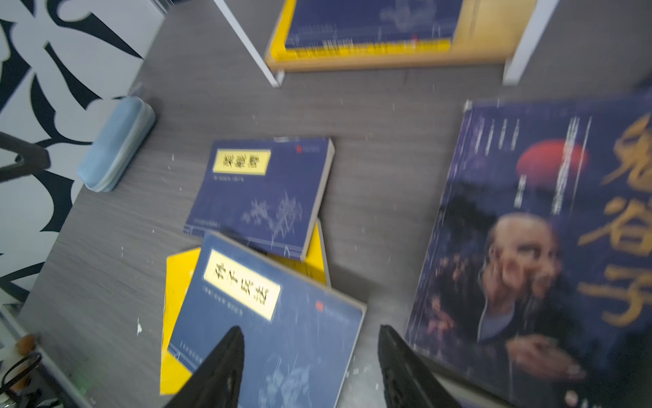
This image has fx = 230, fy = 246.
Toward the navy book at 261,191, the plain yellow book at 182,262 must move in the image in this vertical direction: up.
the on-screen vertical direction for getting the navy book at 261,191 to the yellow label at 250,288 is down
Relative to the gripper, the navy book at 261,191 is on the left.
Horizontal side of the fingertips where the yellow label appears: left
